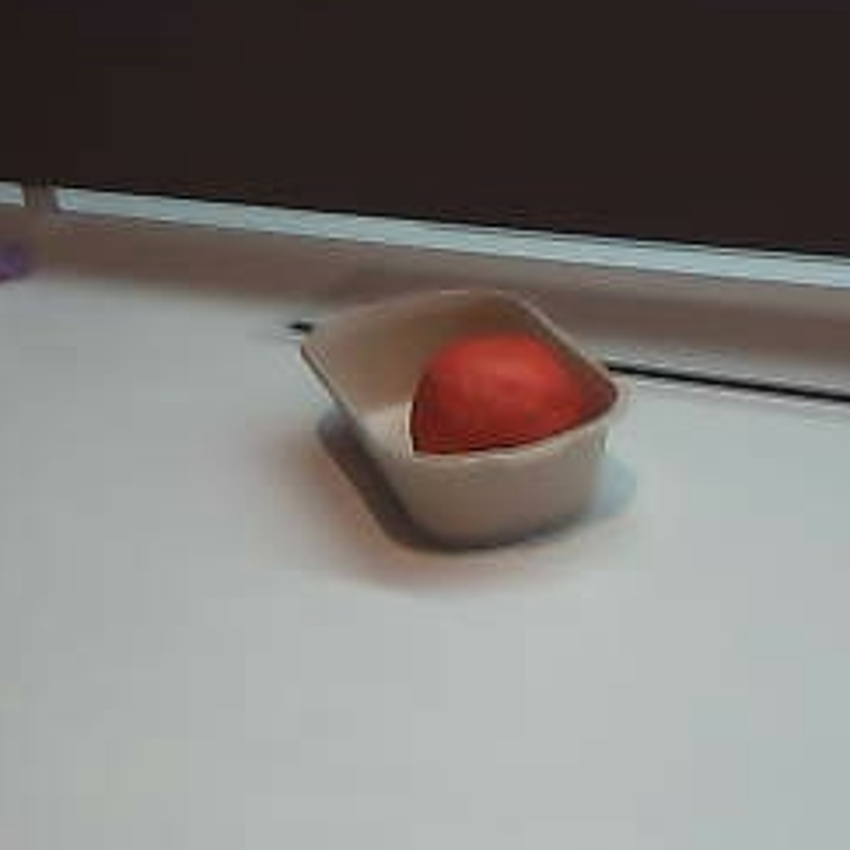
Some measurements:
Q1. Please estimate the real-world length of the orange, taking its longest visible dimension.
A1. 8.3 centimetres

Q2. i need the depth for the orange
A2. 63.9 centimetres

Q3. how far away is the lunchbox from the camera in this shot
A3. 63.6 centimetres

